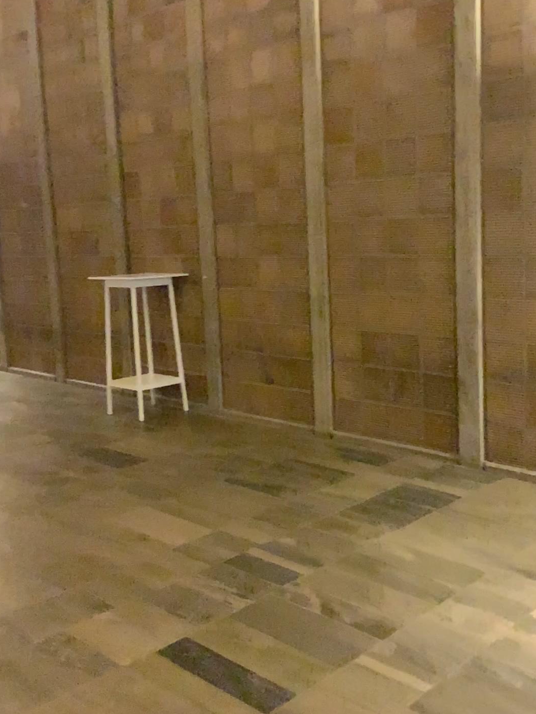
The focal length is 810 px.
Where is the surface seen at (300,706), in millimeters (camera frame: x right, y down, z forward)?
(106, 1120, 2645)

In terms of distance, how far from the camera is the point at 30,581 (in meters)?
3.65

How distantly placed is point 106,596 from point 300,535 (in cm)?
102

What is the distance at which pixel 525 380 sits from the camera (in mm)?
4688

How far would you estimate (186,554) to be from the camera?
387 cm

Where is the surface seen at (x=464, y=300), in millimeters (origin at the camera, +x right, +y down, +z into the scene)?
(1194, -346, 4871)

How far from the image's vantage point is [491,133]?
4.60 metres

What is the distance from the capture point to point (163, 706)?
2.68 meters

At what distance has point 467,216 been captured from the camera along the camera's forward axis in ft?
15.6

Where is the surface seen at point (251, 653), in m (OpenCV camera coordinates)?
(-0.06, 1.07, 2.97)

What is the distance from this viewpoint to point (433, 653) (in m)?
2.91

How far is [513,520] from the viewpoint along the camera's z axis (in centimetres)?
411

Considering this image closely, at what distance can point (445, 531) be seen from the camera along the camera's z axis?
13.2 ft

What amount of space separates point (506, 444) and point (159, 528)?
2.12 metres

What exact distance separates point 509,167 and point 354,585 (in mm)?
2534
